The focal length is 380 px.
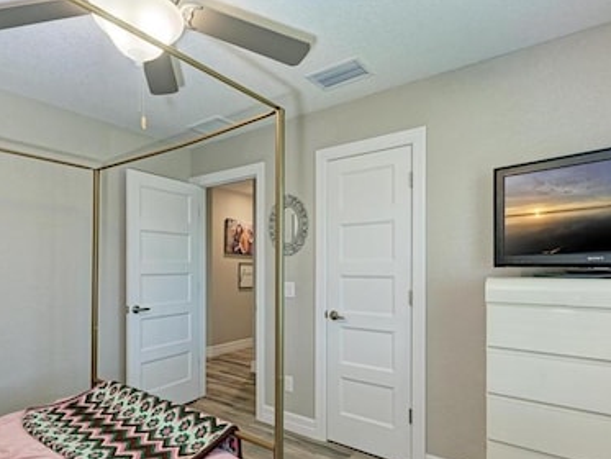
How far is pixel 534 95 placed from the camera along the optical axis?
2.30m

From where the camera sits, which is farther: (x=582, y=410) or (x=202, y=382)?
(x=202, y=382)

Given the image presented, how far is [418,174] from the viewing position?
2.60m

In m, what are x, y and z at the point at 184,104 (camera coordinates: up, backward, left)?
(0.93, -2.92, 0.94)

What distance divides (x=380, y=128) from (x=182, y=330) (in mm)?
2446

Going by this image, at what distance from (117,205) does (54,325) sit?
1.11 meters

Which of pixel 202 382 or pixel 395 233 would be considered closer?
pixel 395 233

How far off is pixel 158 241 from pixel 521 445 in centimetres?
292

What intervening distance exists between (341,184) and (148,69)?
160cm

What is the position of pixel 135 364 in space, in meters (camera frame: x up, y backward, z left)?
(-1.13, -2.96, 1.43)

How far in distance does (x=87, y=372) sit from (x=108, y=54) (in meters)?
2.34

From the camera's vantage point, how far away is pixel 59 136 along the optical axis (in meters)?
2.87

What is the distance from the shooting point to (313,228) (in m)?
3.01

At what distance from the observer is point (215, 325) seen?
5487 millimetres

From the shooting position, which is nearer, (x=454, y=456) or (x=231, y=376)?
(x=454, y=456)

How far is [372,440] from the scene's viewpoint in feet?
8.56

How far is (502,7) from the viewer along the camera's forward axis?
197cm

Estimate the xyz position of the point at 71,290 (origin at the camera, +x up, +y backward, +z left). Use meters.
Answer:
(-0.49, -2.81, 1.86)

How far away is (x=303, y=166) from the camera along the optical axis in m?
3.10

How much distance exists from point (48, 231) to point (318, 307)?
213cm

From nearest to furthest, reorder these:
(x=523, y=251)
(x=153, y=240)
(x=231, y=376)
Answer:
(x=523, y=251)
(x=153, y=240)
(x=231, y=376)

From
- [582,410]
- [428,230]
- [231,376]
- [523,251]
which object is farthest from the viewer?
[231,376]

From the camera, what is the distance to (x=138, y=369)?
2970 millimetres
